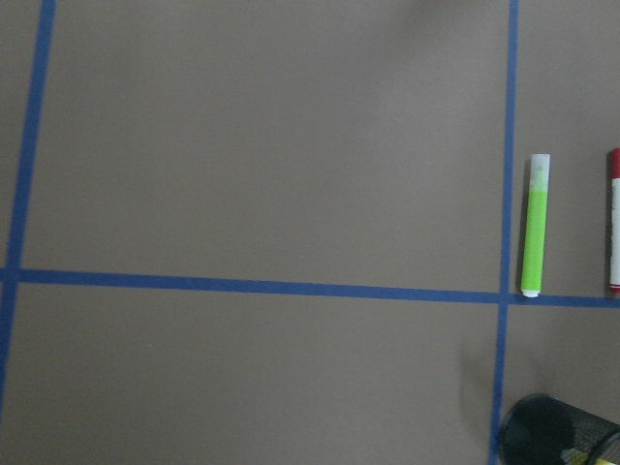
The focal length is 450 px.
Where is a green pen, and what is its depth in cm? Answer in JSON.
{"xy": [539, 174], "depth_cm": 42.6}
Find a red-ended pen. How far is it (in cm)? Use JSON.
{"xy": [614, 262], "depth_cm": 43.7}
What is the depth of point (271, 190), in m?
0.365
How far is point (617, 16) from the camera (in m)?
0.459
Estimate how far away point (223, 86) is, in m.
0.360
